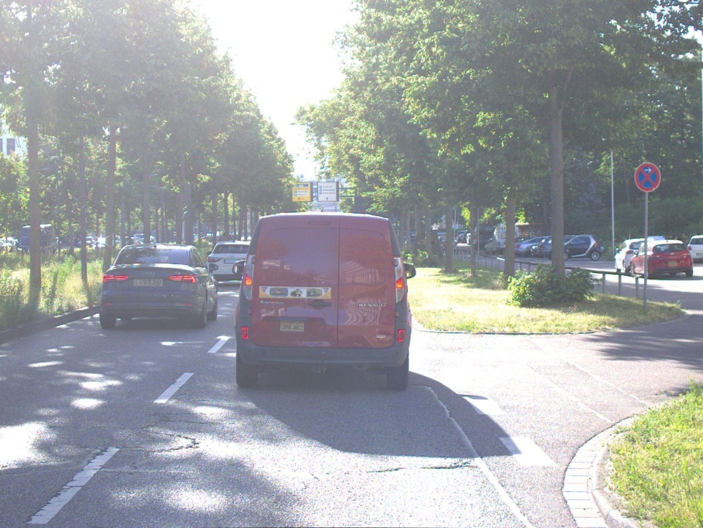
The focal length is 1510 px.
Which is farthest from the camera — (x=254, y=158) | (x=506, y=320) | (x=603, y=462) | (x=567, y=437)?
(x=254, y=158)

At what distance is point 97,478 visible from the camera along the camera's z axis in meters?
9.46

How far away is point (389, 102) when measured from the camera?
197ft

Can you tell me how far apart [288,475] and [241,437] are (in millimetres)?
1807

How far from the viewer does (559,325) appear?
78.9 ft

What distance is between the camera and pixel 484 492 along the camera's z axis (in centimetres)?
934

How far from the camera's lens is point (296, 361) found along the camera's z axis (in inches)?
555

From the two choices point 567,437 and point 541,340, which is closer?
point 567,437

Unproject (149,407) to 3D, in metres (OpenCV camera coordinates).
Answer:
(-1.80, 1.27, 13.41)

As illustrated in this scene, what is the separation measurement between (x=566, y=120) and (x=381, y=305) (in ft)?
59.6

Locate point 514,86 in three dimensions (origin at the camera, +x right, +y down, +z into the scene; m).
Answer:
(3.56, -3.83, 32.85)

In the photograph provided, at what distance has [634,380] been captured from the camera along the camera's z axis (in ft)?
54.0

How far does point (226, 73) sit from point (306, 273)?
36.8 metres

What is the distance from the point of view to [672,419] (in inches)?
477

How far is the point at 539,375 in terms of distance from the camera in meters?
17.1

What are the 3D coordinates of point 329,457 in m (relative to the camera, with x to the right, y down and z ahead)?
(-0.16, 1.34, 10.49)

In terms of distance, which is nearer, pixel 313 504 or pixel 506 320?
pixel 313 504

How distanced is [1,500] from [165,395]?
560cm

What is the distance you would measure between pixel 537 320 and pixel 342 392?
11.0 meters

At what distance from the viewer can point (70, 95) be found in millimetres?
31925

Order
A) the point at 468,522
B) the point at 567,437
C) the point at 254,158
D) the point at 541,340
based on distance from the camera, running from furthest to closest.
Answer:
1. the point at 254,158
2. the point at 541,340
3. the point at 567,437
4. the point at 468,522

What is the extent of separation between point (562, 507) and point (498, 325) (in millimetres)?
16433
